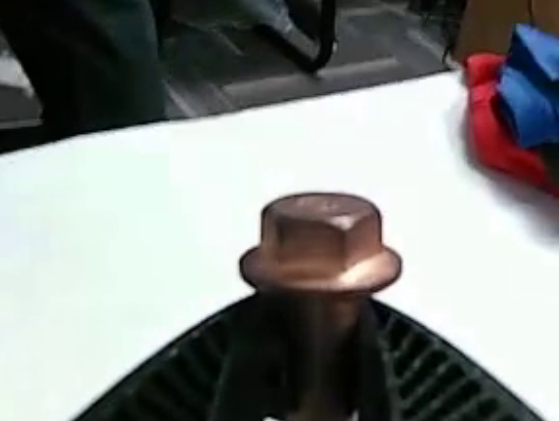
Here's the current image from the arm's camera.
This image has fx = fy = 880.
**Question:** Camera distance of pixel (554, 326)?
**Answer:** ~38.9 centimetres

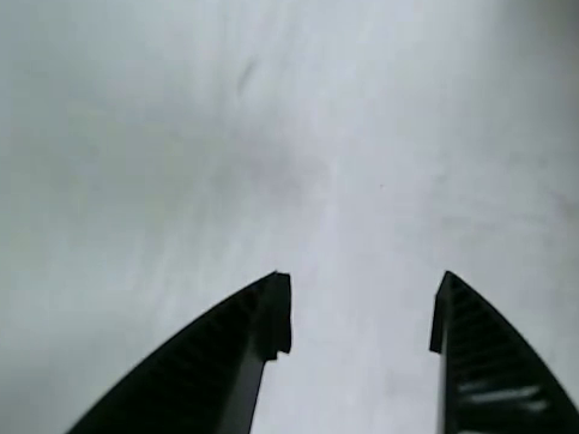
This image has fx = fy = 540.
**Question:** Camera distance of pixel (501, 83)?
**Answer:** ~18.5 centimetres

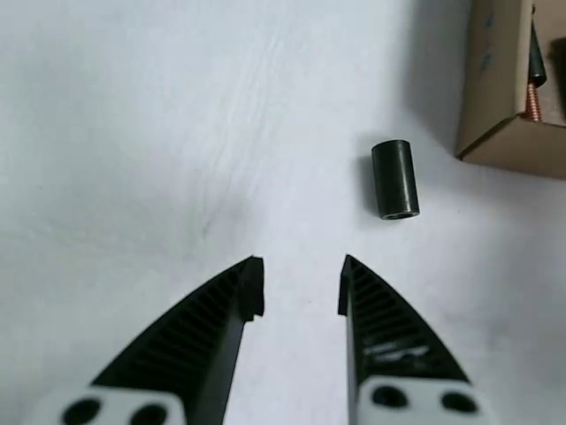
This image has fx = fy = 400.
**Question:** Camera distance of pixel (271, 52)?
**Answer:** ~22.0 centimetres

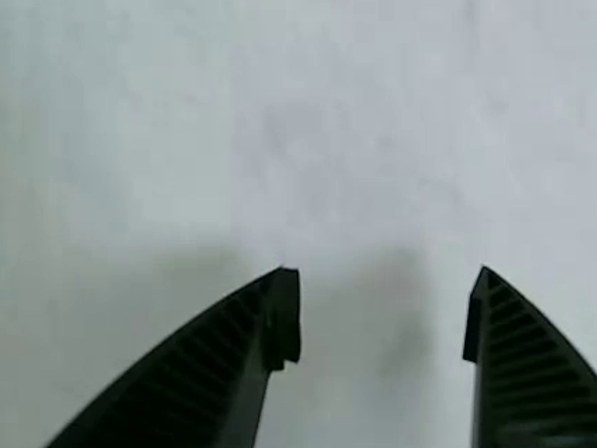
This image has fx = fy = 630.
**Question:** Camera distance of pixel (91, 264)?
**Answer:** ~15.2 centimetres

